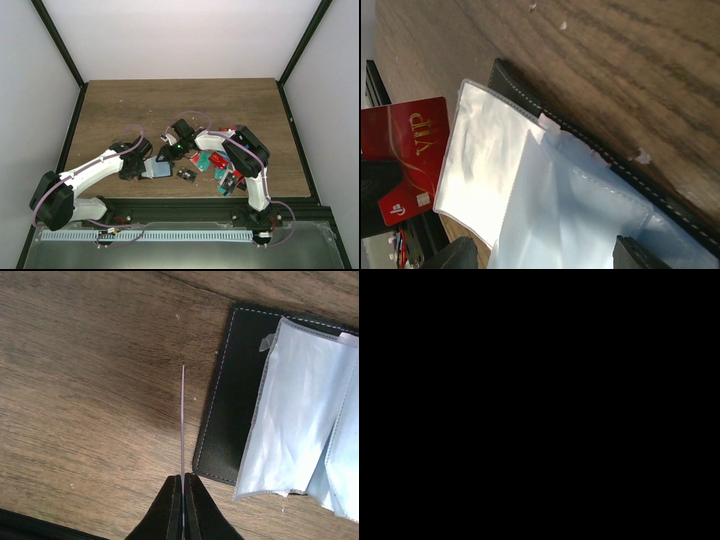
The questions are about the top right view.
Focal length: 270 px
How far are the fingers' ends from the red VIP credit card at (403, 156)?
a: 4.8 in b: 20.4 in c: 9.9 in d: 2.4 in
a
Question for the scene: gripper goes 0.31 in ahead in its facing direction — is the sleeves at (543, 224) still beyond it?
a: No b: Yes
b
